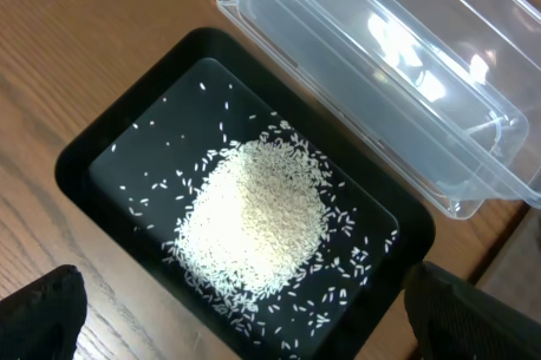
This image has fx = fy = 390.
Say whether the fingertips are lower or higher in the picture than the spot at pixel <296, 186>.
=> lower
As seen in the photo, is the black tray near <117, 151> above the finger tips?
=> yes
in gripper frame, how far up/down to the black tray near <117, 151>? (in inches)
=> down: 3.1
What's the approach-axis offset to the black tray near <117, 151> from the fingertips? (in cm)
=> 22.9
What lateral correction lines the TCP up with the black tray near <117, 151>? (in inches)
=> left: 4.3
